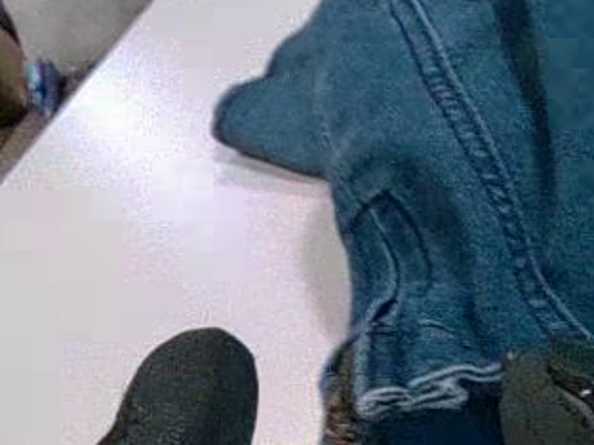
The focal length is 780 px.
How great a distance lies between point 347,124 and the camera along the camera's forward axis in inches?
8.22

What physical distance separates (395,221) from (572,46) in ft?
0.189

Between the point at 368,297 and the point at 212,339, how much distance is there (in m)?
0.101

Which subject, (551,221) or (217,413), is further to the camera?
(551,221)

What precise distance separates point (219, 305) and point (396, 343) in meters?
0.158

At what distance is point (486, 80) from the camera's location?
0.199m

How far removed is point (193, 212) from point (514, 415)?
28.8cm

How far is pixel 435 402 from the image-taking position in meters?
0.147

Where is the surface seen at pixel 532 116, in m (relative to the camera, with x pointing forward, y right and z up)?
(0.190, 0.057, 0.025)

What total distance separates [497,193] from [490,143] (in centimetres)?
1.4

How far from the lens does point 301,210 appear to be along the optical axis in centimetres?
31.9

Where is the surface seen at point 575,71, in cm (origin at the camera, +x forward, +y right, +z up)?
(18.0, 6.4, 3.4)

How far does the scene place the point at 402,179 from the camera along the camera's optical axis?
0.192 meters

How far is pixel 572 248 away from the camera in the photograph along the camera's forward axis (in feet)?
0.554

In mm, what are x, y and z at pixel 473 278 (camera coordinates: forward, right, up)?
(173, 40, -13)

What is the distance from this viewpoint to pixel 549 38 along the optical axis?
18.5 centimetres

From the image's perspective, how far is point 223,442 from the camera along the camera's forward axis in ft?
0.256

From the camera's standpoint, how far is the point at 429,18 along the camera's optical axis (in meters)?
0.219

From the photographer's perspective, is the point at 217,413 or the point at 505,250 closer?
the point at 217,413

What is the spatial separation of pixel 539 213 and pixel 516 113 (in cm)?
2.8
